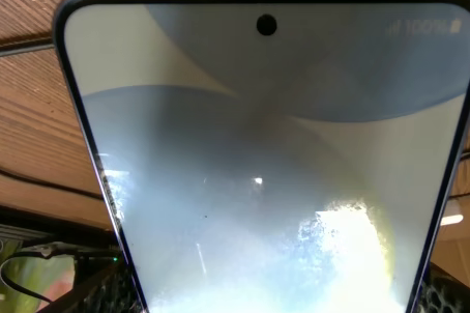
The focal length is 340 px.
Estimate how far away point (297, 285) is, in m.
0.085
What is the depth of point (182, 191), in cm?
7.3
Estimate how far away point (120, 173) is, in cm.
7.1
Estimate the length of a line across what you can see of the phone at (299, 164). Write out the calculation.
Real size ≈ 7.4 cm
Endpoints: (94, 164), (454, 164)
Apparent size = 454 - 94 = 360 px
